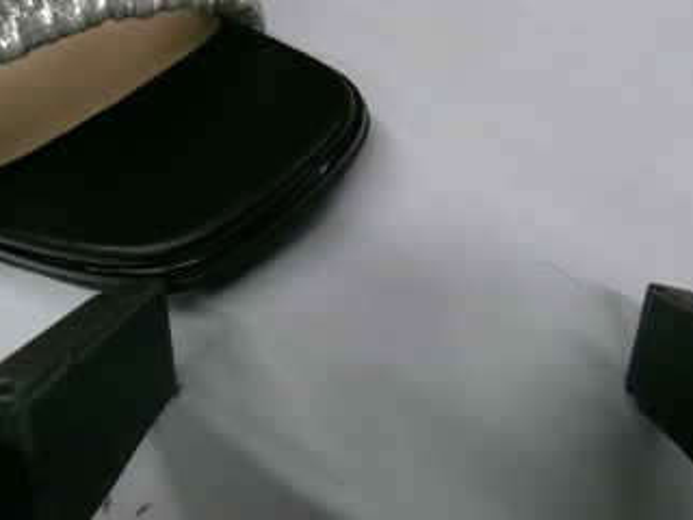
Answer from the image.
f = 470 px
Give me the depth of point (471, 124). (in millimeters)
It's 175 millimeters away.

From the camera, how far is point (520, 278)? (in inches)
Around 5.6 inches.

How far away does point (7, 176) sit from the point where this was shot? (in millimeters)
I'd say 144 millimeters.

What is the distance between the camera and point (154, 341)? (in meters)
Around 0.081 meters.

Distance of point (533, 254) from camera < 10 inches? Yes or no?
yes

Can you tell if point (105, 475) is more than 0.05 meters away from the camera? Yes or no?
yes

